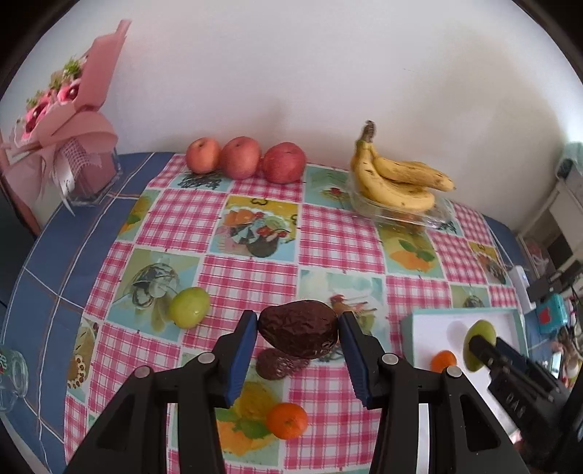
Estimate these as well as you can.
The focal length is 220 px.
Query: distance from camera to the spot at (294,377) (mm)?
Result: 212 mm
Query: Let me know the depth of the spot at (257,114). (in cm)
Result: 36.0 cm
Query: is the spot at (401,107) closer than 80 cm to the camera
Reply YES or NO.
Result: YES
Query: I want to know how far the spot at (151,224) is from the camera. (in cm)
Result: 29.2 cm
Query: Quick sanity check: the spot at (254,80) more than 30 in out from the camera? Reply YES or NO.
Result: NO
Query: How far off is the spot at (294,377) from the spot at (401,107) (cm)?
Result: 46.7 cm
